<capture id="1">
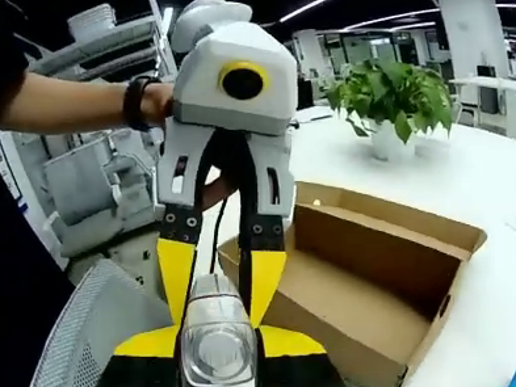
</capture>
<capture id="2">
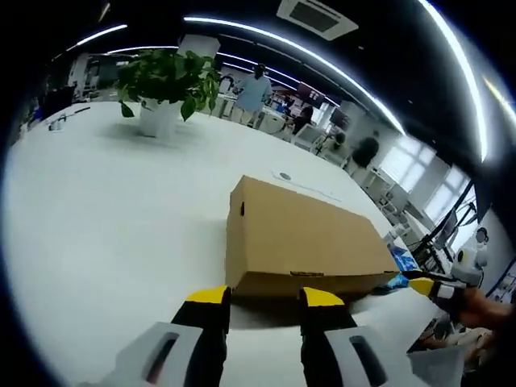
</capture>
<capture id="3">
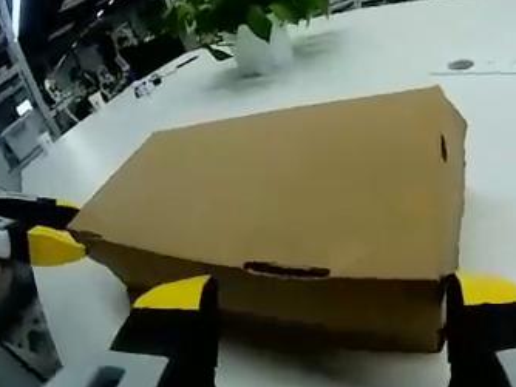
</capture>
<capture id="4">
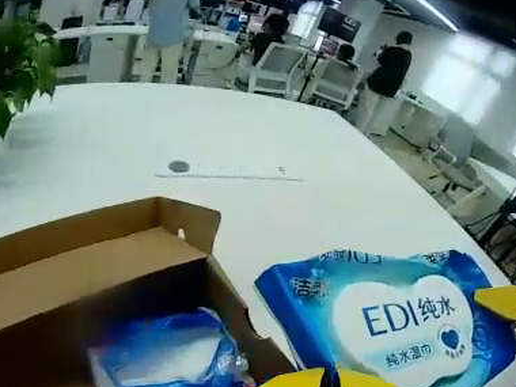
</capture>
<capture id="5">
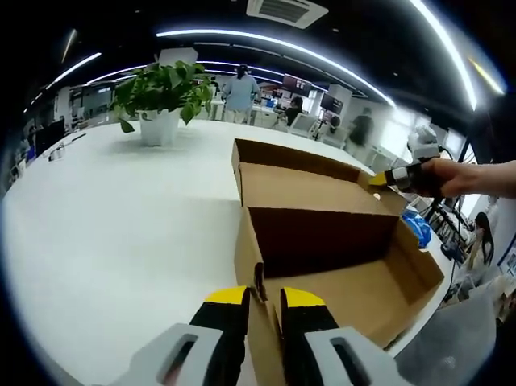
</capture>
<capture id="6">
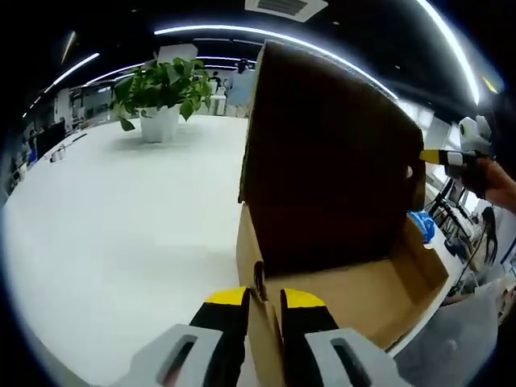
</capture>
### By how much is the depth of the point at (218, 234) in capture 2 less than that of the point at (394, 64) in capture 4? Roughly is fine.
8 ft.

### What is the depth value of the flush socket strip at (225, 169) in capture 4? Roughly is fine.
2 ft.

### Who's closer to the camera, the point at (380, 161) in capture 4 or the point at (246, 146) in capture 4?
The point at (246, 146) in capture 4.

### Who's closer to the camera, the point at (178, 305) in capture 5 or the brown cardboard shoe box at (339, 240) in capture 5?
The point at (178, 305) in capture 5.

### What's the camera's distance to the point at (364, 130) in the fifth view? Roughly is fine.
9 ft.

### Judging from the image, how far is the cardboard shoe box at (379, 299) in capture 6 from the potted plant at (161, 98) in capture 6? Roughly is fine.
2 ft.

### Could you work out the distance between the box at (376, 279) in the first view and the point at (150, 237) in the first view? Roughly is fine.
8 ft.

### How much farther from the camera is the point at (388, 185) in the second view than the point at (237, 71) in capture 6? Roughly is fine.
4 ft.

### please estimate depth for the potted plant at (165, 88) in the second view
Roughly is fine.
1 ft.

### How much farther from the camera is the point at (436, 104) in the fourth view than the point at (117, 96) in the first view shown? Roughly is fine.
12 ft.

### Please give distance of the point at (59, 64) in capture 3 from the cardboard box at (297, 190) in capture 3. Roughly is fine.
22 ft.

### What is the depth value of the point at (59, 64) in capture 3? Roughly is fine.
17 ft.

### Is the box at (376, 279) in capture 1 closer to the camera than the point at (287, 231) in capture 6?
No.

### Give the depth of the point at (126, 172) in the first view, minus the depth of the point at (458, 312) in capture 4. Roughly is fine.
8 ft.

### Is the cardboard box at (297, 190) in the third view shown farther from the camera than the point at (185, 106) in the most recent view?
No.

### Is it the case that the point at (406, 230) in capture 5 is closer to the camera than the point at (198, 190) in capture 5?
Yes.

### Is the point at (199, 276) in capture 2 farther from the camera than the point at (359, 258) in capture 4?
Yes.

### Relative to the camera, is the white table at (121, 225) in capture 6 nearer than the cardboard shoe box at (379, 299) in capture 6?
No.

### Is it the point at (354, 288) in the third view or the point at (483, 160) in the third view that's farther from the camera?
The point at (483, 160) in the third view.

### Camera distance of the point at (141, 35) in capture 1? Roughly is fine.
7 ft.

